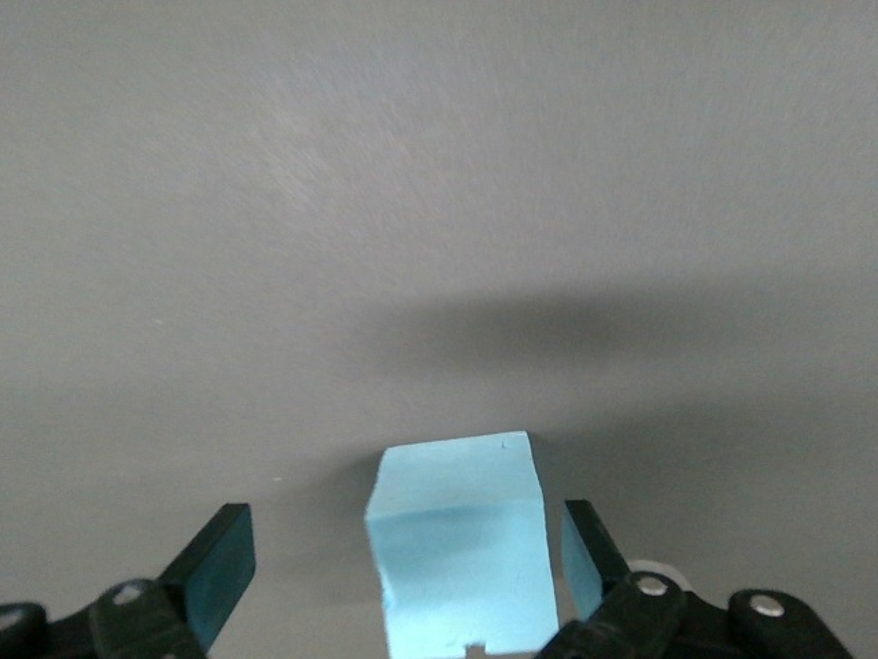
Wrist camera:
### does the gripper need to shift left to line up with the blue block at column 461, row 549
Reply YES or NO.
NO

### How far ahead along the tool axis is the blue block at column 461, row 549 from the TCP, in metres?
0.007

